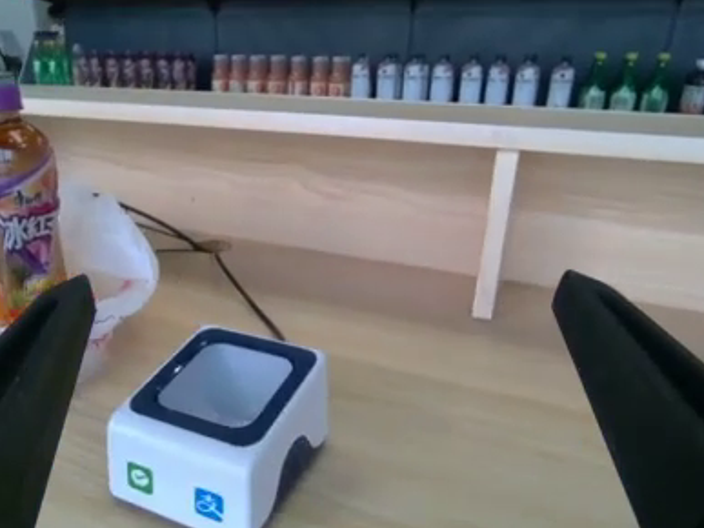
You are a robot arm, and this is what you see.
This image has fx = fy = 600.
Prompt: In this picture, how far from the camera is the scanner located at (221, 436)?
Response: About 0.318 m from the camera.

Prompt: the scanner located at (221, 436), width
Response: Approximately 0.112 m.

